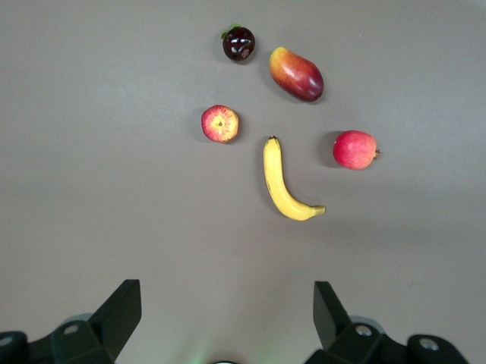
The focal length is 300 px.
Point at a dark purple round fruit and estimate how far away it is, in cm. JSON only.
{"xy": [238, 41], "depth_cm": 53.7}
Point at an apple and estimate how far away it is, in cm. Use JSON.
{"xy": [220, 121], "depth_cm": 54.9}
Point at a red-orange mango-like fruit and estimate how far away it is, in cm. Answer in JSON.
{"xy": [294, 73], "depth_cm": 53.6}
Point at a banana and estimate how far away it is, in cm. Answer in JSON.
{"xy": [296, 210], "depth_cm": 59.8}
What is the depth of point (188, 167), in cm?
63.1
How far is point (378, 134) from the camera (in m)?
0.601
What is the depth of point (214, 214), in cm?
64.6
